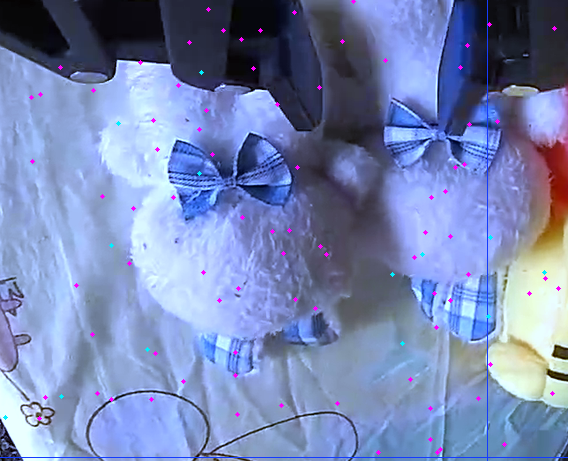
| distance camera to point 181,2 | 3 inches |
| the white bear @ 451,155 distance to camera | 9 inches |
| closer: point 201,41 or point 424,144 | point 201,41 |
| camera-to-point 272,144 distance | 9 inches |
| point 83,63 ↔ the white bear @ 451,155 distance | 6 inches |
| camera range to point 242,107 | 8 inches |
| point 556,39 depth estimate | 3 inches |
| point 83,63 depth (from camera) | 4 inches |
